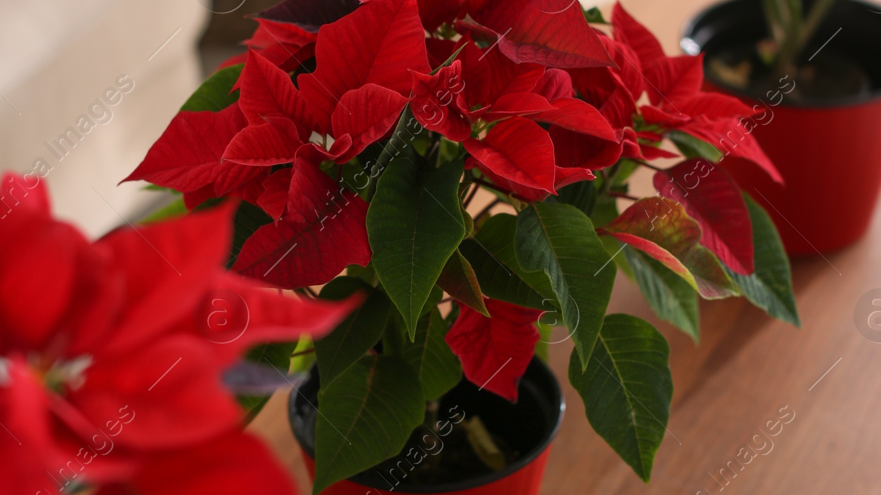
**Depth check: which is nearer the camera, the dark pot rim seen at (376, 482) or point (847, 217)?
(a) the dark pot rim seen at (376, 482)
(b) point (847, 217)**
(a)

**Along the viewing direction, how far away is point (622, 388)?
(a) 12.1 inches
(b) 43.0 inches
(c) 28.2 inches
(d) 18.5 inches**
(c)

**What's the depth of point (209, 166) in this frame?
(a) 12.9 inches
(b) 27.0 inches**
(b)

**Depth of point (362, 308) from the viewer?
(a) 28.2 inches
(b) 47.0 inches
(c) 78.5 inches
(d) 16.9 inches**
(a)

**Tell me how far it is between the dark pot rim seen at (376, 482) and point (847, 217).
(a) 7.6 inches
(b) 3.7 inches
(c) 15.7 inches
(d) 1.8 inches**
(c)

